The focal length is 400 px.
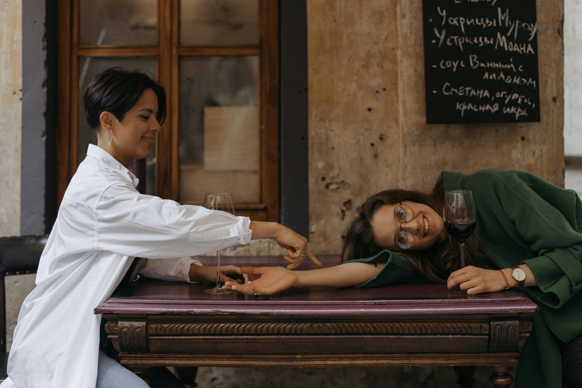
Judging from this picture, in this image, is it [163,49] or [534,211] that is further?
[163,49]

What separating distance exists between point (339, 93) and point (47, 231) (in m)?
1.89

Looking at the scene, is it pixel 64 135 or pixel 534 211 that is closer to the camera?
pixel 534 211

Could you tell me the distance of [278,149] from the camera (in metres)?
2.49

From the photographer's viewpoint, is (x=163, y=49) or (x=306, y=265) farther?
(x=163, y=49)

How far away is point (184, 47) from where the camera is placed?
2478 millimetres

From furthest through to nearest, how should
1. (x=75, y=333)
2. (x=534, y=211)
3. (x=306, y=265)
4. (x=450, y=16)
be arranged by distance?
(x=450, y=16) > (x=306, y=265) > (x=534, y=211) > (x=75, y=333)

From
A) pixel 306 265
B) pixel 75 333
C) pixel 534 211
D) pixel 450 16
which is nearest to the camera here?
pixel 75 333

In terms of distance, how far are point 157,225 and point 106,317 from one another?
300 millimetres

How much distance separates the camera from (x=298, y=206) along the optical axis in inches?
94.0

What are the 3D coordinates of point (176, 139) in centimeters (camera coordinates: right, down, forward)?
(-70, -33, 247)

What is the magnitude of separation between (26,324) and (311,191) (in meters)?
1.54

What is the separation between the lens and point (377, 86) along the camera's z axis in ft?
7.94

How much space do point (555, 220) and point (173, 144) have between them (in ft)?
6.54

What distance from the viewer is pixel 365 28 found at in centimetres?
241

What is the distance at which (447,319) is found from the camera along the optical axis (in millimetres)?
1172

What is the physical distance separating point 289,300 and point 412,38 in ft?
6.01

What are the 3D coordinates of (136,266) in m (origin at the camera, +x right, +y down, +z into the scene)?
(-0.60, 0.28, 1.58)

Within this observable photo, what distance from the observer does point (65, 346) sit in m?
1.26

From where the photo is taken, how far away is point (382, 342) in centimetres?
118

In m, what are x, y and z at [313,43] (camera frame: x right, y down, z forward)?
(0.13, -0.90, 2.40)

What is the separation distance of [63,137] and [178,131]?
2.28 feet

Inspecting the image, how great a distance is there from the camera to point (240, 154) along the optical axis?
2.51m
